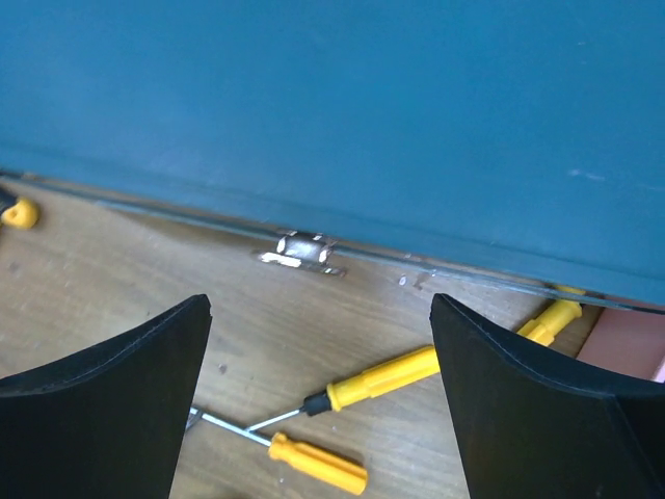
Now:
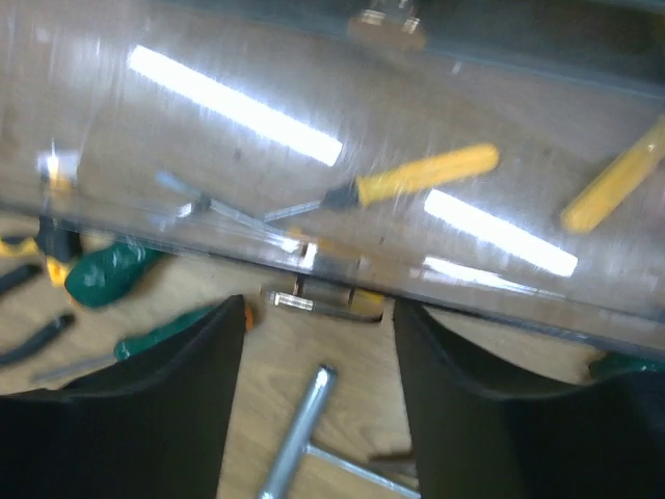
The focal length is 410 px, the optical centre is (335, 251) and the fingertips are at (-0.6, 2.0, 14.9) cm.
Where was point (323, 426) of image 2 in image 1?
out of view
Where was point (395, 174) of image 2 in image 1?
[360, 382]
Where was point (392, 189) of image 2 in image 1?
[359, 397]
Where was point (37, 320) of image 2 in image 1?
out of view
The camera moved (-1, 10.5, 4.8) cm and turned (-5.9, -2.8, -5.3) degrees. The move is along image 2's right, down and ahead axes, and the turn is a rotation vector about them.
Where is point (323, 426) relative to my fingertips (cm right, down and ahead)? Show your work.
Match in image 1: out of view, so can't triangulate
Estimated depth ~ 25.7 cm
Right of the camera = (x - centre x) * depth / focal length = (323 - 335) * 25.7 / 410 = -0.8 cm
Down from the camera = (y - centre y) * depth / focal length = (426 - 251) * 25.7 / 410 = 11.0 cm
Offset = (right, down, depth) - fingertips = (-0.8, 11.0, 25.7) - (-0.6, 2.0, 14.9) = (-0.2, 9.0, 10.8) cm
Would the fingertips close on that exact spot? no
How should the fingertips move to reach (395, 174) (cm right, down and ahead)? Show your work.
Match in image 1: (360, 382)
Lens distortion: small
Corrected for the turn = (360, 382) rotated by (5.9, 2.8, 5.3) degrees = (369, 340)
Shift in y = 340 - 174 = 166 px
Pixels from centre = 340 - 251 = 89 px
Depth = (focal length * move down - pixels from centre * move ahead) / shift = (410 * 10.5 - 89 * 4.8) / 166 = (4305 - 427.2) / 166 = 3877.8 / 166 = 23.4 cm
Right of the camera = (x - centre x) * depth / focal length = (395 - 335) * 23.4 / 410 = 3.4 cm
Down from the camera = (y - centre y) * depth / focal length = (174 - 251) * 23.4 / 410 = -4.4 cm
Offset = (right, down, depth) - fingertips = (3.4, -4.4, 23.4) - (-0.6, 2.0, 14.9) = (4.0, -6.4, 8.5) cm
Would the fingertips close on that exact spot? no
